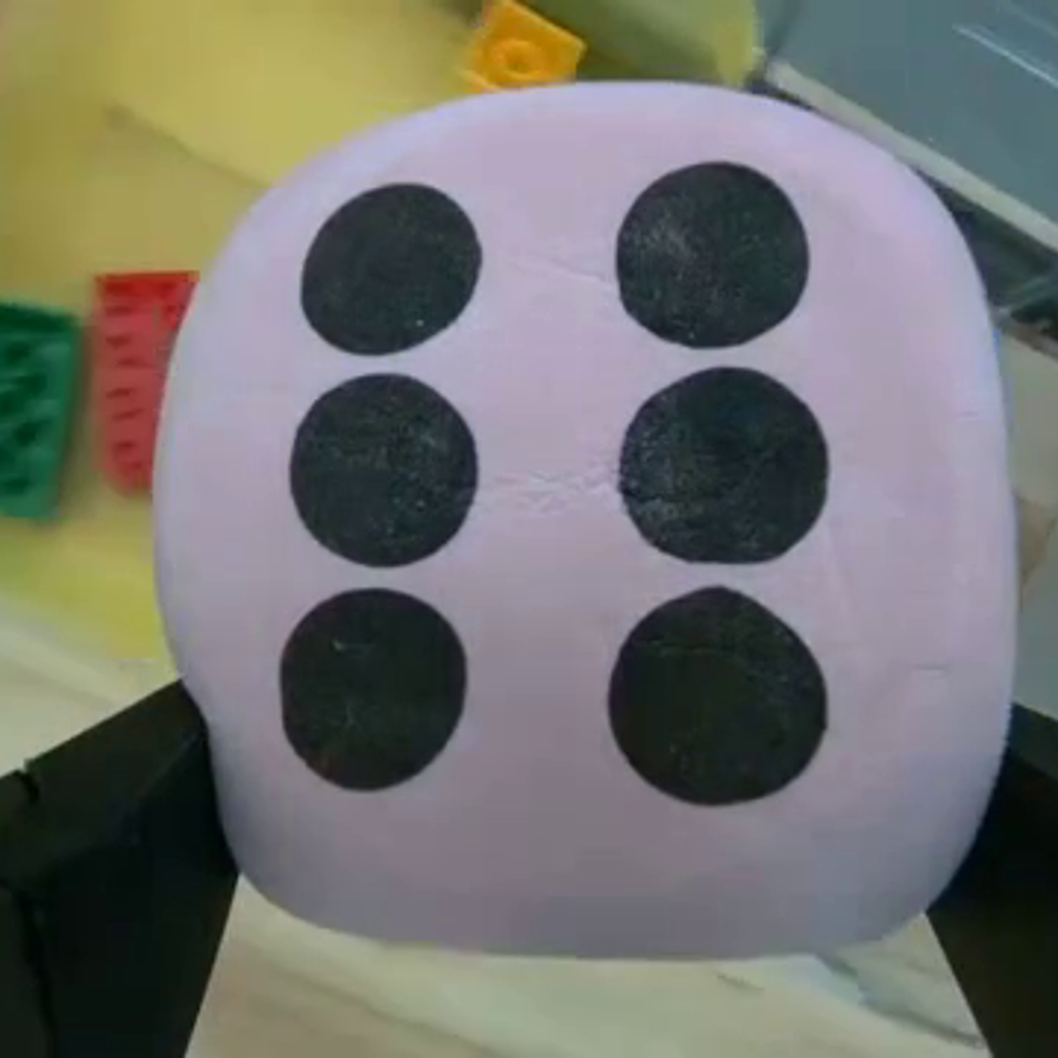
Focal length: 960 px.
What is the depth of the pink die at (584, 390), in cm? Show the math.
Physical span ≈ 7.6 cm
Edges: (584, 83), (584, 956)
Apparent span = 956 − 83 = 873 px
Depth = focal length × physical span / apparent span = 960 × 7.6 / 873 = 8.4 cm
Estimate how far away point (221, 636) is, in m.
0.086
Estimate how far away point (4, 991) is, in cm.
5.7
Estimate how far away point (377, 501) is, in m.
0.084
